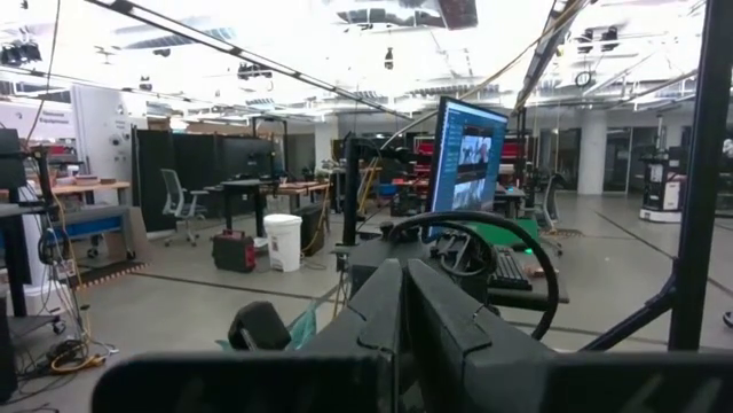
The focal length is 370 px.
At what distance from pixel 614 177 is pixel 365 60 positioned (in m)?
4.153

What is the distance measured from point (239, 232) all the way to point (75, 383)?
7.853 ft

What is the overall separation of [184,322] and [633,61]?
20.653ft

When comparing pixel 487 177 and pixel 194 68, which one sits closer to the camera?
pixel 487 177

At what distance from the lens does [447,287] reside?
8.4cm

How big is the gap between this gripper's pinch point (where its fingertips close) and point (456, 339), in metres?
0.047

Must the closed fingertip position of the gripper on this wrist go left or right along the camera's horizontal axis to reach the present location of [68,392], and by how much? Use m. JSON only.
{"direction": "left", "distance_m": 1.741}

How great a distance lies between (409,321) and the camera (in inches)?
3.67

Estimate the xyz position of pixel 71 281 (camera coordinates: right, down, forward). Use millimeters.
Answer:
(-2564, 612, 3156)

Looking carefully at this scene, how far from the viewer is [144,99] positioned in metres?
5.477

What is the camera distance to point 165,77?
5.391 meters

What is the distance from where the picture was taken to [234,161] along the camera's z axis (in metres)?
5.368

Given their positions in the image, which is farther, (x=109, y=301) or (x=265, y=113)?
(x=265, y=113)

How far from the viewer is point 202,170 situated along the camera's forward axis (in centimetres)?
530.9

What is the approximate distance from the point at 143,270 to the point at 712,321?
212.71 inches

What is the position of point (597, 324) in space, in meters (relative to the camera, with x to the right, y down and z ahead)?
(1.751, 0.875, 2.833)

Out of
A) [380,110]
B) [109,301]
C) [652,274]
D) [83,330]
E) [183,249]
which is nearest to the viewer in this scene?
[83,330]

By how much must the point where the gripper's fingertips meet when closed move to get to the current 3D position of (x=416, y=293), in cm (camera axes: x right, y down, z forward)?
(0.1, 0.0, -2.2)

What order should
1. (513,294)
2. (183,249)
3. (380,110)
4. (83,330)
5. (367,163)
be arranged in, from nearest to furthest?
(513,294), (367,163), (83,330), (183,249), (380,110)

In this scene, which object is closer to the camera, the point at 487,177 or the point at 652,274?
the point at 487,177

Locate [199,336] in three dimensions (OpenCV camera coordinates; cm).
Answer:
(-127.7, 94.8, 277.1)

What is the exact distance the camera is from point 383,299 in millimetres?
77

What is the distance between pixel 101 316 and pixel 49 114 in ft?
10.443

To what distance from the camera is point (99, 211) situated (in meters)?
4.136

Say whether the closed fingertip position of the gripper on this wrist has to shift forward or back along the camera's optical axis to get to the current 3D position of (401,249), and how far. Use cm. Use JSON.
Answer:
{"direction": "forward", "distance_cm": 19.8}

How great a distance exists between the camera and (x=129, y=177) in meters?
5.185

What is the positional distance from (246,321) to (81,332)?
331.3 centimetres
